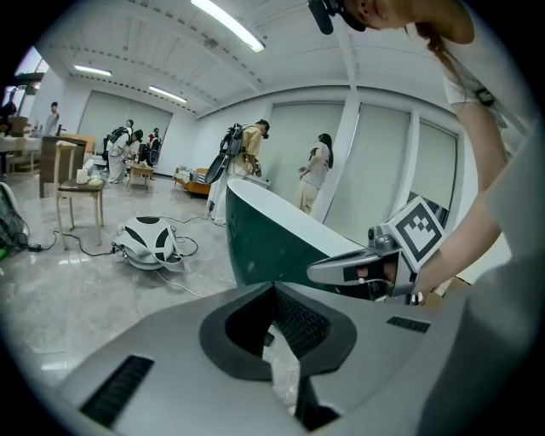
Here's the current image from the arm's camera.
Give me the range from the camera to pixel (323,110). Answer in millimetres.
1780 millimetres
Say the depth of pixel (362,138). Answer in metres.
1.471 metres
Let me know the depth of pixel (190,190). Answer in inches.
97.9 inches
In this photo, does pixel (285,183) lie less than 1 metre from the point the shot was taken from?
no
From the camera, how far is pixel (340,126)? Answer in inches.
60.4 inches
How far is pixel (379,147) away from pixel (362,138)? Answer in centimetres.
28.3 centimetres
